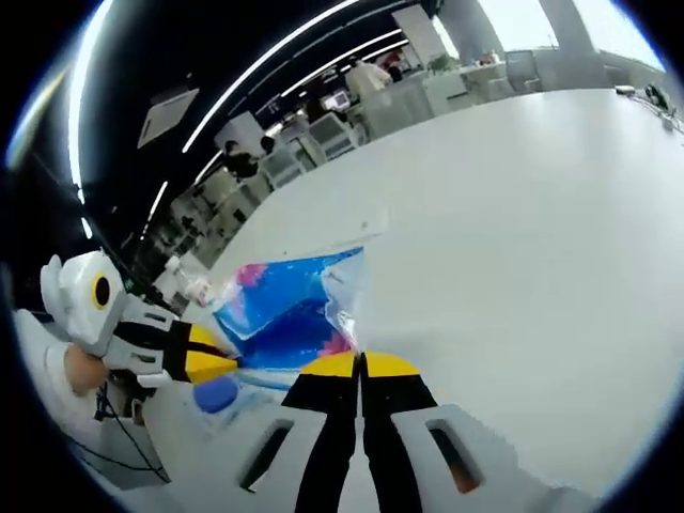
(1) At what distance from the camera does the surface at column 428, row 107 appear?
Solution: Approximately 111.6 centimetres
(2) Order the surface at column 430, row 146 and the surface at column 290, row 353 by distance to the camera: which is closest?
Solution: The surface at column 290, row 353
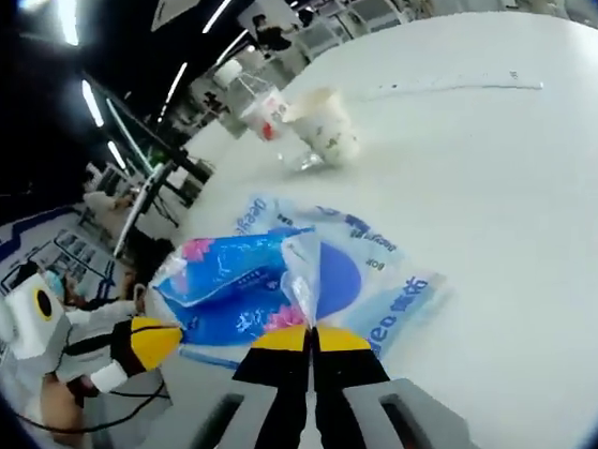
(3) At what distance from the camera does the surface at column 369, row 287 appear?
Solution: Approximately 14.2 centimetres
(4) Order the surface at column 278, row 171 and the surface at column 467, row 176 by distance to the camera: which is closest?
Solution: The surface at column 467, row 176
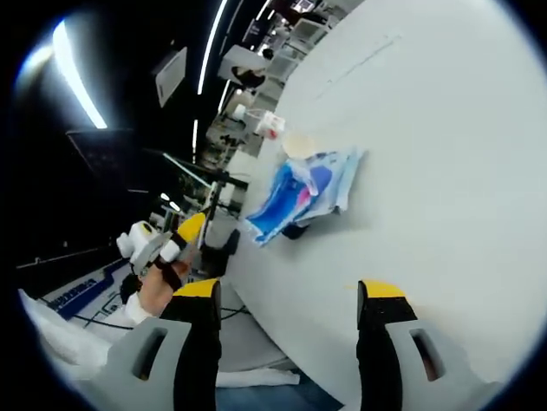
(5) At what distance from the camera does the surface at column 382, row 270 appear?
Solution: Approximately 14.6 centimetres
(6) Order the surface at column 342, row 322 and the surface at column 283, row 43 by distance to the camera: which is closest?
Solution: The surface at column 342, row 322
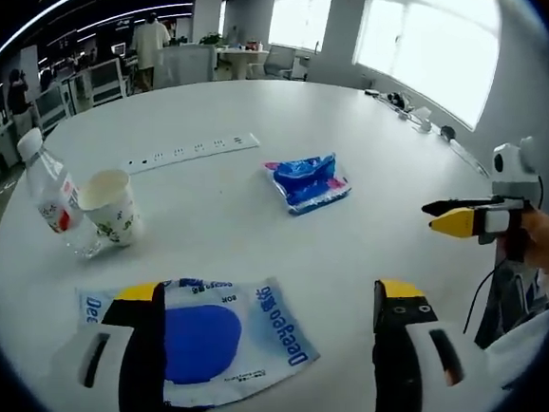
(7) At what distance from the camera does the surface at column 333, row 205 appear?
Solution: Approximately 31.3 centimetres
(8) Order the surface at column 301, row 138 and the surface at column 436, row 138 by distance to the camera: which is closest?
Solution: The surface at column 301, row 138
